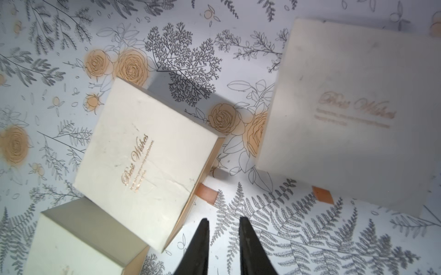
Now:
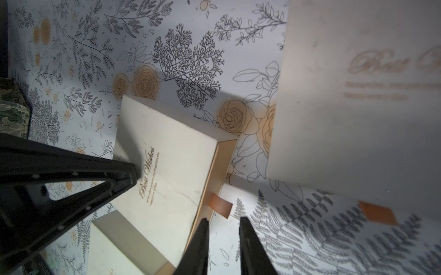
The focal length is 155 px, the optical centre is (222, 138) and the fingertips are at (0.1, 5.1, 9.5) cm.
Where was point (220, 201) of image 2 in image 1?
[207, 190]
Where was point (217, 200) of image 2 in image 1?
[203, 189]
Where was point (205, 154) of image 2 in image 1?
[205, 147]
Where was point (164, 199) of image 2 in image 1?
[152, 186]
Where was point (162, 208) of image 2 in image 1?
[149, 195]
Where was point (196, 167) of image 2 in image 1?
[193, 158]
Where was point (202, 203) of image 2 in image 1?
[194, 190]
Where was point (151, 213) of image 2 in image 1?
[134, 200]
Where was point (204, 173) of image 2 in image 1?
[202, 163]
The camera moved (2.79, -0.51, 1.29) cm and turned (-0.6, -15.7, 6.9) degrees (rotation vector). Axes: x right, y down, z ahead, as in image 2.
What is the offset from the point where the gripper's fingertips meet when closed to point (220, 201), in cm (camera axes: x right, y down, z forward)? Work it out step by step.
Match in image 1: (207, 190)
Lens distortion: small
With the camera's turn undone = (207, 190) rotated by (0.6, 15.7, -6.9) degrees = (256, 188)
Disparity in x = 256 - 220 = 36 px
Pixels from centre = 256 - 222 = 34 px
Depth = (focal length * move right - pixels from centre * move ahead) / disparity = (155 * 2.79 - 34 * 1.29) / 36 = (432.45 - 43.86) / 36 = 388.59 / 36 = 10.8 cm
Right of the camera ~ -0.2 cm
Down from the camera ~ 4.1 cm
From the fingertips = (right, down, depth) - fingertips = (-0.2, 4.1, 10.8) - (0.1, 5.1, 9.5) = (-0.3, -1.0, 1.3) cm
Would the fingertips close on that exact spot? no
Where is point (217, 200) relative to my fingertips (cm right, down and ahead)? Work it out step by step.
Match in image 1: (203, 189)
Lens distortion: small
With the camera's turn undone = (203, 189) rotated by (0.6, 15.7, -6.9) degrees = (252, 187)
Disparity in x = 252 - 217 = 35 px
Pixels from centre = 252 - 222 = 30 px
Depth = (focal length * move right - pixels from centre * move ahead) / disparity = (155 * 2.79 - 30 * 1.29) / 35 = (432.45 - 38.7) / 35 = 393.75 / 35 = 11.2 cm
Right of the camera ~ -0.4 cm
Down from the camera ~ 4.2 cm
From the fingertips = (right, down, depth) - fingertips = (-0.4, 4.2, 11.2) - (0.1, 5.1, 9.5) = (-0.5, -0.9, 1.7) cm
Would the fingertips close on that exact spot? no
